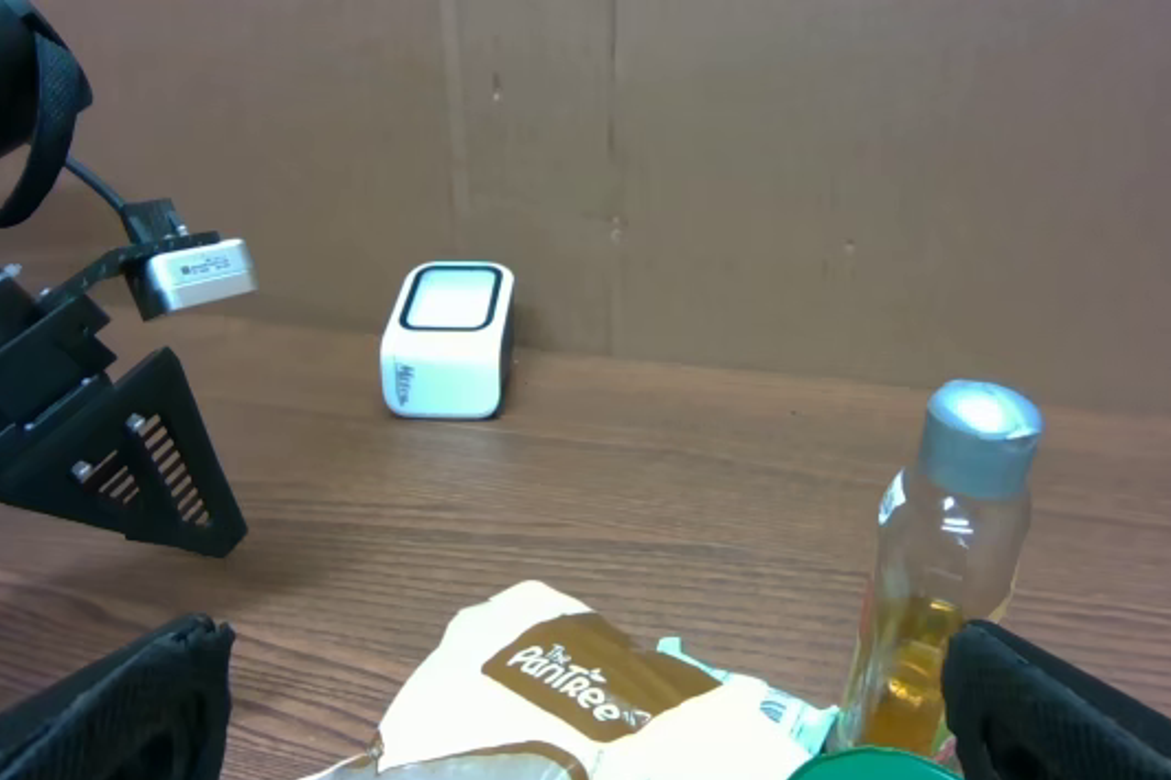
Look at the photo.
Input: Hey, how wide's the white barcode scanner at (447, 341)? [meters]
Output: Just about 0.094 m.
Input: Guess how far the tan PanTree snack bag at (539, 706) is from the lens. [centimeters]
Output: I'd say 24.1 cm.
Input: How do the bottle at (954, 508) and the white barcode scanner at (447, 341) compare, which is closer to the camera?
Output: Should be the bottle.
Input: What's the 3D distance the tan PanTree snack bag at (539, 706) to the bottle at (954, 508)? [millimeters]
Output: I'd say 148 mm.
